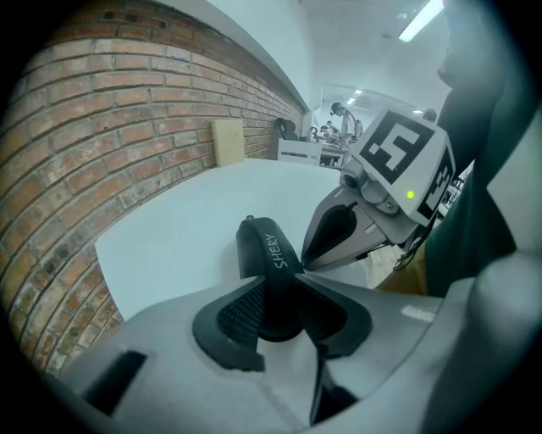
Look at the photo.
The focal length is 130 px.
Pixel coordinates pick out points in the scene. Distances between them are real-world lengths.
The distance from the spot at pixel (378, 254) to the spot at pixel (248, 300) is 150.2 cm.
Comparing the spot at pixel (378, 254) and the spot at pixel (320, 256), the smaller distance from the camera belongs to the spot at pixel (320, 256).
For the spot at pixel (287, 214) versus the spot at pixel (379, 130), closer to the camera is the spot at pixel (379, 130).
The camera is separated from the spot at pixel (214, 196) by 35.5 cm.
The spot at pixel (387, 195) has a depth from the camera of 9.1 cm.
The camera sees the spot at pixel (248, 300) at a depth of 7.6 cm.
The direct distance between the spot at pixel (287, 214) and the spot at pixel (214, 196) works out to 22.1 cm.
